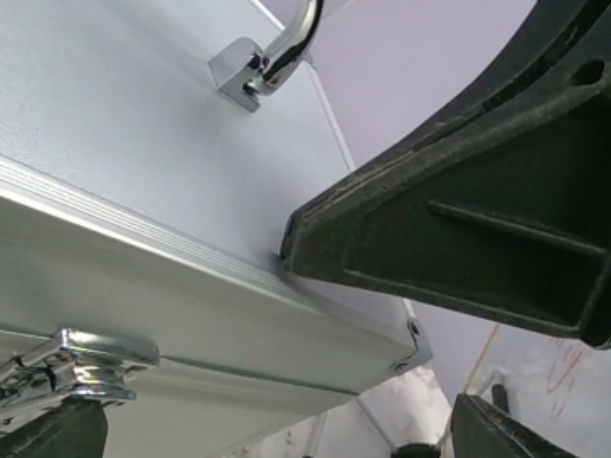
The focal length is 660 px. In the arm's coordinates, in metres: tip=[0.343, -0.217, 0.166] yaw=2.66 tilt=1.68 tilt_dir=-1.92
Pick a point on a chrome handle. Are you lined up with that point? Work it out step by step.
Chrome handle: at (251, 73)
Spot straight below the gripper: (277, 410)
Gap right in the picture ≈ -0.041 m
Gap up in the picture ≈ 0.091 m
Picture right, in the arm's axes = (cos(yaw), sin(yaw)) = (cos(2.66), sin(2.66)) = (-0.886, 0.463)
Picture up, in the arm's axes = (-sin(yaw), cos(yaw)) = (-0.463, -0.886)
Move = gap right × picture right + gap up × picture up = -0.041 × (-0.886, 0.463) + 0.091 × (-0.463, -0.886) = (-0.006, -0.100) m
Goal = tip + move = (0.343, -0.217) + (-0.006, -0.100) = (0.337, -0.317) m
Distance to move = √((-0.006)² + (-0.100)²) = 0.100 m
Lined up (within 0.02 m)? 0.100 ≥ 0.02, so no
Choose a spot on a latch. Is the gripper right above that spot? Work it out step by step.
Latch: at (78, 364)
Spot straight below the gripper: (277, 410)
Gap right in the picture ≈ -0.036 m
Gap up in the picture ≈ 0.002 m
Picture right, in the arm's axes = (cos(yaw), sin(yaw)) = (cos(2.66), sin(2.66)) = (-0.886, 0.463)
Picture up, in the arm's axes = (-sin(yaw), cos(yaw)) = (-0.463, -0.886)
Move = gap right × picture right + gap up × picture up = -0.036 × (-0.886, 0.463) + 0.002 × (-0.463, -0.886) = (0.031, -0.018) m
Goal = tip + move = (0.343, -0.217) + (0.031, -0.018) = (0.374, -0.235) m
Distance to move = √(0.031² + (-0.018)²) = 0.036 m
Lined up (within 0.02 m)? 0.036 ≥ 0.02, so no
